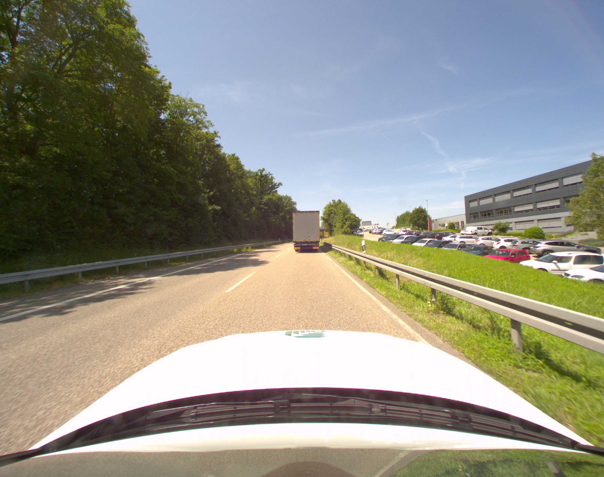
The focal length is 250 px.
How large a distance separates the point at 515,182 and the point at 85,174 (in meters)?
70.2

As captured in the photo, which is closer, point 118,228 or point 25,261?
point 25,261

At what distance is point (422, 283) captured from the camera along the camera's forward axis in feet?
17.8

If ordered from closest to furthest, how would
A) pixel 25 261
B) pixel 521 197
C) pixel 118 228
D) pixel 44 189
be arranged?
pixel 25 261, pixel 44 189, pixel 118 228, pixel 521 197

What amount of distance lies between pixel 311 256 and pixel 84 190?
576 inches

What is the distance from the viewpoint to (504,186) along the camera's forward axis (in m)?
56.1

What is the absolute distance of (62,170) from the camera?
1400cm

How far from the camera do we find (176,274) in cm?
1107

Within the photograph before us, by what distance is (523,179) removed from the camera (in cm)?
5109

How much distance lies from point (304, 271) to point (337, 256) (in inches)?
310

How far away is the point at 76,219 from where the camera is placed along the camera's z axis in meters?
15.1

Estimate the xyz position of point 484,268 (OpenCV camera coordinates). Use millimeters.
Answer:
(8016, 1312, 11047)

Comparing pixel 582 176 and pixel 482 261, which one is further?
pixel 582 176

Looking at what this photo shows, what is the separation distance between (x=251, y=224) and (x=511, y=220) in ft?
185

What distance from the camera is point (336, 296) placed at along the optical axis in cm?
639

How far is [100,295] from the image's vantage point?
284 inches

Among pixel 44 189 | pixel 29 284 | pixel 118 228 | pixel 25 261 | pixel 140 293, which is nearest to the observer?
pixel 140 293

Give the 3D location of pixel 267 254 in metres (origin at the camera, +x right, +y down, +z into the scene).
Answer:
(-3.03, 1.42, 22.12)

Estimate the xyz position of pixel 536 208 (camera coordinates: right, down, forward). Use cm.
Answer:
(4592, -582, 4908)

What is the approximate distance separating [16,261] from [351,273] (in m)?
15.3

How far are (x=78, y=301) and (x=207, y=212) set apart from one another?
65.5 ft

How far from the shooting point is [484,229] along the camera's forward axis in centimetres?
5140
